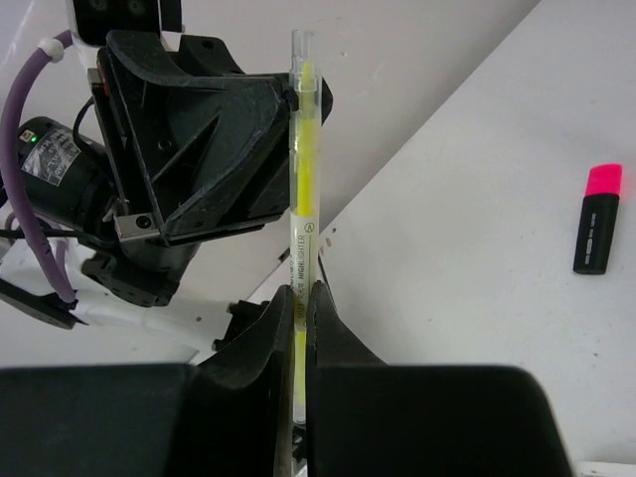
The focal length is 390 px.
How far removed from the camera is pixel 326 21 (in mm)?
590

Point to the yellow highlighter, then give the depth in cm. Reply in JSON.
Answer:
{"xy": [303, 199], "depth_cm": 13.0}

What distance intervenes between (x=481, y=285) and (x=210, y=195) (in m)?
0.338

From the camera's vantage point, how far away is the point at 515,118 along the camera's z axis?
1.620ft

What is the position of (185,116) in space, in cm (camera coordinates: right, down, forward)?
(-5.5, -5.1, 16.0)

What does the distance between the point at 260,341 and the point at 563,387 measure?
0.993 feet

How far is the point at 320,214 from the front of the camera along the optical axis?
29.90 inches

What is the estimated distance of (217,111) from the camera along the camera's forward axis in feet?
0.456

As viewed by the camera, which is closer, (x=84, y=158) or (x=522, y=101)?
(x=84, y=158)

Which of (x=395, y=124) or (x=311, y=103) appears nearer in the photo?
(x=311, y=103)

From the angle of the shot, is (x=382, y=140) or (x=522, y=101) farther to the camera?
(x=382, y=140)

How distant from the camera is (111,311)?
44.5cm

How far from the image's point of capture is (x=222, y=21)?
1.865ft

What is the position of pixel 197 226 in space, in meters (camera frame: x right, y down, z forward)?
(-0.052, -0.006, 0.167)

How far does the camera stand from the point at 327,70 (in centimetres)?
62.5

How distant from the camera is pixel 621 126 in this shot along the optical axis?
37.4 cm

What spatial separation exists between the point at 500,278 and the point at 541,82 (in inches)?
10.90

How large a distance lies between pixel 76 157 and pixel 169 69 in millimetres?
105
